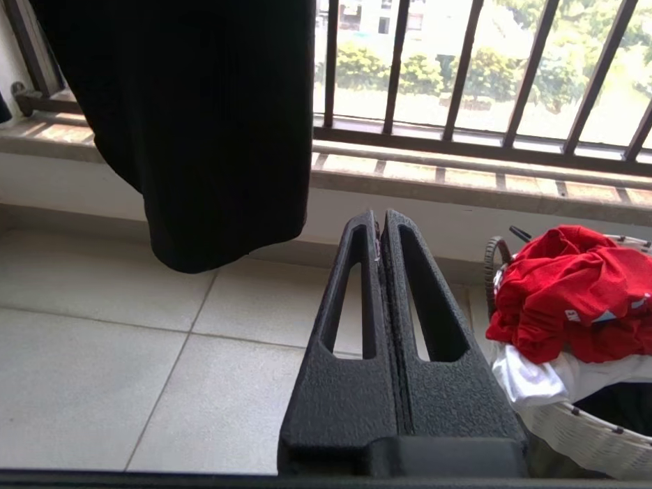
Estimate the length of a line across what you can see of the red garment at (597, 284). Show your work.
Real size ≈ 14.5 cm
Endpoints: (569, 348), (616, 243)
Size in pixels = √((616 − 569)² + (348 − 243)²) = 115 px
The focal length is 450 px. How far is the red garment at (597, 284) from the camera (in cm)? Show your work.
Distance from the camera = focal length × real size / size in pixels = 450 × 14.5 / 115 = 56.7 cm
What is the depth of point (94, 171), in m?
1.036
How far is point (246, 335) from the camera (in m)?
0.977
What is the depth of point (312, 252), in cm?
110.5
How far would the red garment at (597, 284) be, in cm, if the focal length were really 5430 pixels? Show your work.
Distance from the camera = focal length × real size / size in pixels = 5430 × 14.5 / 115 = 684.7 cm
